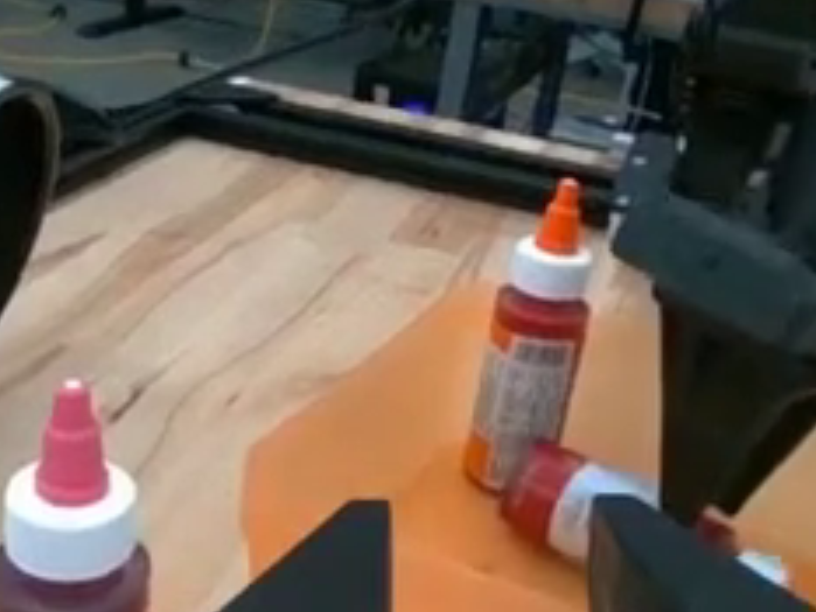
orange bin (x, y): not in the image
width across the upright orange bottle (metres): 0.03
